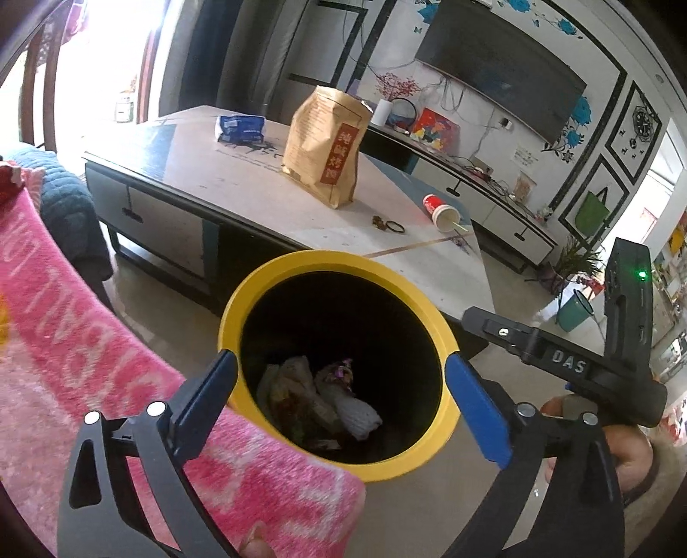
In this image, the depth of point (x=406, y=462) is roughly 18.9 cm.
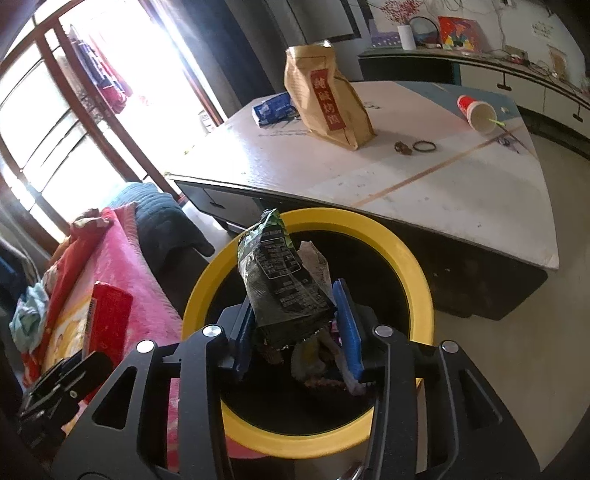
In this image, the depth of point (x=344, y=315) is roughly 8.9 cm.
